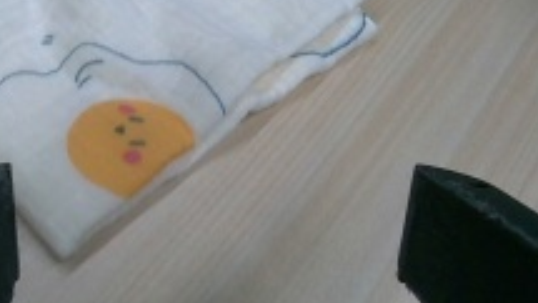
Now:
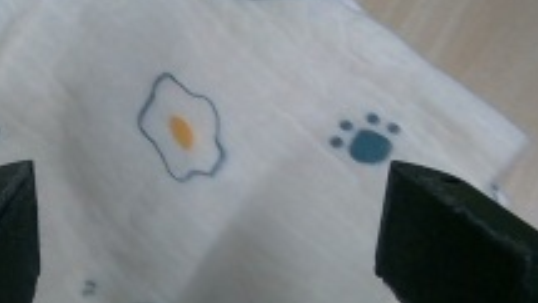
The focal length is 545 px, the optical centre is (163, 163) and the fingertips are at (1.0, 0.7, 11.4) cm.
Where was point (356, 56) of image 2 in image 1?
out of view
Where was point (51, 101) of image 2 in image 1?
out of view
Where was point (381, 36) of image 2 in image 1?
out of view
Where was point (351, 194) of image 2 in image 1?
[254, 3]
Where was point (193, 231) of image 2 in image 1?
[134, 9]
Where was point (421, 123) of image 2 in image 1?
out of view
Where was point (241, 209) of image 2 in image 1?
[171, 5]
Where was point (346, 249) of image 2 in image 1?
[248, 35]
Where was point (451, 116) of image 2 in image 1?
out of view
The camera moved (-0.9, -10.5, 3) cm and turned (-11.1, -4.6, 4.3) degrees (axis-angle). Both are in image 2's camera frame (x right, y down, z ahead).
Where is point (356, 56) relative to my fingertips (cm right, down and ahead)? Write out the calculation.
In image 1: out of view, so can't triangulate
Depth ≈ 15.2 cm
Right of the camera = (x − centre x) × depth / focal length = (356 − 163) × 15.2 / 545 = 5.4 cm
Down from the camera = (y − centre y) × depth / focal length = (56 − 163) × 15.2 / 545 = -3.0 cm
From the fingertips = (right, down, depth) − fingertips = (5.4, -3.0, 15.2) − (1.0, 0.7, 11.4) = (4.4, -3.7, 3.8) cm
Between the fingers? no
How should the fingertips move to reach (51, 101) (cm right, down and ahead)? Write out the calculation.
In image 1: out of view, so can't triangulate
Depth ≈ 15.5 cm
Right of the camera = (x − centre x) × depth / focal length = (51 − 163) × 15.5 / 545 = -3.2 cm
Down from the camera = (y − centre y) × depth / focal length = (101 − 163) × 15.5 / 545 = -1.8 cm
From the fingertips = (right, down, depth) − fingertips = (-3.2, -1.8, 15.5) − (1.0, 0.7, 11.4) = (-4.2, -2.5, 4.1) cm
Between the fingers? no
